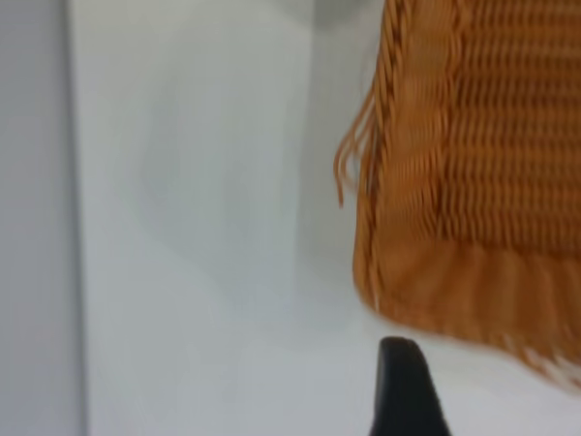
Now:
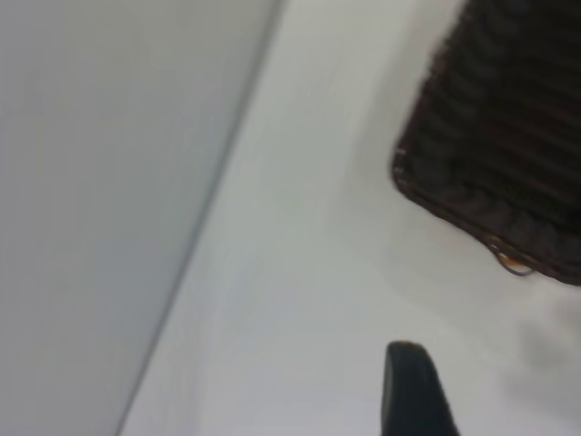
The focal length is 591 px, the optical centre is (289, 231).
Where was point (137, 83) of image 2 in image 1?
out of view
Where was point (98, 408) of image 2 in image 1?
out of view
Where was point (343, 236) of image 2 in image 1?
[290, 338]
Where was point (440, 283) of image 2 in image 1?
[445, 370]
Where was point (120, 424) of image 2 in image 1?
out of view
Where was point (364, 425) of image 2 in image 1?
out of view
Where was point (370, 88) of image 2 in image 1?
[253, 127]
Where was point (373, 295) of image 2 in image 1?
[358, 404]
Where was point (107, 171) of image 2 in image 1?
out of view
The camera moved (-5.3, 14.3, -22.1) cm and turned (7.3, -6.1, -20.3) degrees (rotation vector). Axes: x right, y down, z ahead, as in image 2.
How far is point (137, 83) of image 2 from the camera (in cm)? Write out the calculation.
Same point in image 1: out of view, so can't triangulate
Depth ≈ 64.0 cm
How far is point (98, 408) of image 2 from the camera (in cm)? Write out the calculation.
Same point in image 1: out of view, so can't triangulate
Depth ≈ 84.5 cm
